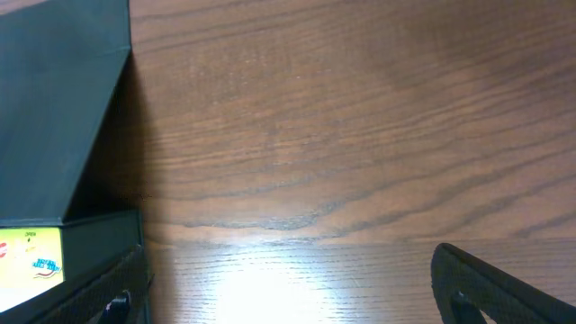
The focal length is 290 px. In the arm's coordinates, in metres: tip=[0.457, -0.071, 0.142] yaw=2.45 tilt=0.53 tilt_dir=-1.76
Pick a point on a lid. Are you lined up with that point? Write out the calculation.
Lid: pixel (65, 36)
Going straight down, the gripper lands at: (336, 208)
Offset right in the image ≈ -0.300 m
Offset up in the image ≈ 0.179 m
Image right, in the arm's axes = (cos(yaw), sin(yaw)) = (cos(2.45), sin(2.45)) = (-0.770, 0.638)
Image up, in the arm's axes = (-sin(yaw), cos(yaw)) = (-0.638, -0.770)
Move = offset right × image right + offset up × image up = -0.300 × (-0.770, 0.638) + 0.179 × (-0.638, -0.770) = (0.117, -0.329) m
Goal = tip + move = (0.457, -0.071) + (0.117, -0.329) = (0.574, -0.400) m
Distance to move = √(0.117² + (-0.329)²) = 0.349 m
Lined up (within 0.02 m)? 0.349 ≥ 0.02, so no
